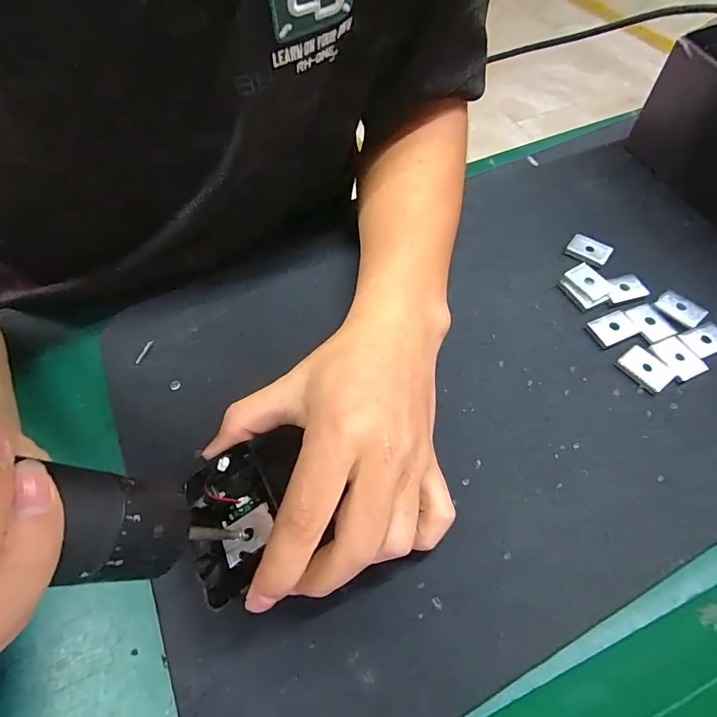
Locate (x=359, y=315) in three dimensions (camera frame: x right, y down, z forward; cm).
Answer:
(0.1, -2.3, 23.4)

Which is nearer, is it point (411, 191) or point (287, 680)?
point (287, 680)

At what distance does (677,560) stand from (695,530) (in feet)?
0.07

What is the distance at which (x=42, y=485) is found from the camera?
4.45 inches

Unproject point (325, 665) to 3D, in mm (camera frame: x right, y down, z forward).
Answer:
(-15, 141, 200)

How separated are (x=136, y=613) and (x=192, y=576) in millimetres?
30

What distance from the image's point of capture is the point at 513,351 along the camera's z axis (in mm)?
284

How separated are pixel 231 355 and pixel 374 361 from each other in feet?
0.41

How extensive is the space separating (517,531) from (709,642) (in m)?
0.10

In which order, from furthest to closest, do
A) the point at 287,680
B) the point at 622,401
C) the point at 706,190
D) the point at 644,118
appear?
1. the point at 706,190
2. the point at 644,118
3. the point at 622,401
4. the point at 287,680

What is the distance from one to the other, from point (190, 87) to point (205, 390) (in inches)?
6.56

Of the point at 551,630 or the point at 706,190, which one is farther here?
the point at 706,190

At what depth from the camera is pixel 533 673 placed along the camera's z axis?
19.6cm

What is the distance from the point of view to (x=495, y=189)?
38.4 cm

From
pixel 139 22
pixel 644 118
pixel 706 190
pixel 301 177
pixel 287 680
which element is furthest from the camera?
pixel 706 190

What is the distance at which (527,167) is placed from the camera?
0.39 meters

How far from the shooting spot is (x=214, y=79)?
0.663 feet

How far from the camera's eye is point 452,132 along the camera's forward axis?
0.30 metres

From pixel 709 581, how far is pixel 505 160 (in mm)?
345

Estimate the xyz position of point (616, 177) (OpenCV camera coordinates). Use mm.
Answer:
(224, -157, 378)

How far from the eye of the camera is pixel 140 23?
17.6 centimetres

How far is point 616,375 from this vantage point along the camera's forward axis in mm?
272

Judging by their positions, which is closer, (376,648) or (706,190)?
(376,648)
